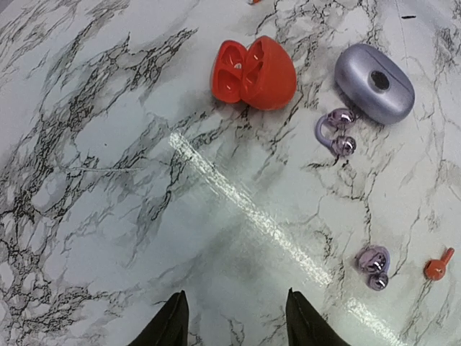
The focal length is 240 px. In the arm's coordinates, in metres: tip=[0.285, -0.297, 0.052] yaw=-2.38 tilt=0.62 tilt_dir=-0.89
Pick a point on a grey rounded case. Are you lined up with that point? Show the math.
Grey rounded case: at (369, 77)
Going straight down, the gripper lands at: (233, 281)
Error right in the image ≈ 0.087 m
Error up in the image ≈ 0.122 m
Image right, in the arm's axes = (cos(yaw), sin(yaw)) = (cos(-2.38), sin(-2.38)) = (-0.724, -0.690)
Image up, in the arm's axes = (-sin(yaw), cos(yaw)) = (0.690, -0.724)
Move = error right × image right + error up × image up = 0.087 × (-0.724, -0.690) + 0.122 × (0.690, -0.724) = (0.021, -0.148) m
Goal = tip + move = (0.285, -0.297) + (0.021, -0.148) = (0.306, -0.445) m
Distance to move = √(0.021² + (-0.148)²) = 0.149 m
Lined up (within 0.02 m)? 0.149 ≥ 0.02, so no
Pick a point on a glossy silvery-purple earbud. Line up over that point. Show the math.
Glossy silvery-purple earbud: at (341, 119)
Going straight down, the gripper lands at: (233, 281)
Error right in the image ≈ 0.073 m
Error up in the image ≈ 0.100 m
Image right, in the arm's axes = (cos(yaw), sin(yaw)) = (cos(-2.38), sin(-2.38)) = (-0.724, -0.690)
Image up, in the arm's axes = (-sin(yaw), cos(yaw)) = (0.690, -0.724)
Move = error right × image right + error up × image up = 0.073 × (-0.724, -0.690) + 0.100 × (0.690, -0.724) = (0.016, -0.123) m
Goal = tip + move = (0.285, -0.297) + (0.016, -0.123) = (0.301, -0.420) m
Distance to move = √(0.016² + (-0.123)²) = 0.124 m
Lined up to begin with (within 0.02 m)? 0.124 ≥ 0.02, so no
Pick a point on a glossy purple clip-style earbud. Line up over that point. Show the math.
Glossy purple clip-style earbud: at (373, 262)
Going straight down, the gripper lands at: (233, 281)
Error right in the image ≈ 0.083 m
Error up in the image ≈ 0.008 m
Image right, in the arm's axes = (cos(yaw), sin(yaw)) = (cos(-2.38), sin(-2.38)) = (-0.724, -0.690)
Image up, in the arm's axes = (-sin(yaw), cos(yaw)) = (0.690, -0.724)
Move = error right × image right + error up × image up = 0.083 × (-0.724, -0.690) + 0.008 × (0.690, -0.724) = (-0.055, -0.063) m
Goal = tip + move = (0.285, -0.297) + (-0.055, -0.063) = (0.230, -0.360) m
Distance to move = √((-0.055)² + (-0.063)²) = 0.084 m
Lined up to begin with (within 0.02 m)? 0.084 ≥ 0.02, so no
